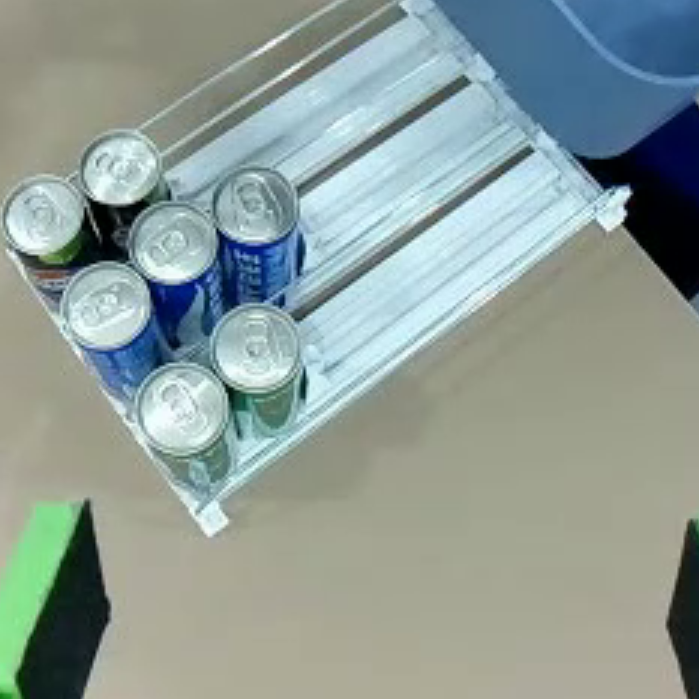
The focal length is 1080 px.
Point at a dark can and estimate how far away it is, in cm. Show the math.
Position in the image: (175, 238)
Edge pixels: (151, 286), (217, 259)
Size in the image = √((217 − 151)² + (286 − 259)²) = 71 px
Actual size ≈ 4.1 cm
Depth = focal length × actual size ÷ size in the image = 1080 × 4.1 ÷ 71 = 62.4 cm
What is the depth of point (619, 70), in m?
0.42
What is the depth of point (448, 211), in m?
0.79
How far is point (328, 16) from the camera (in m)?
0.84
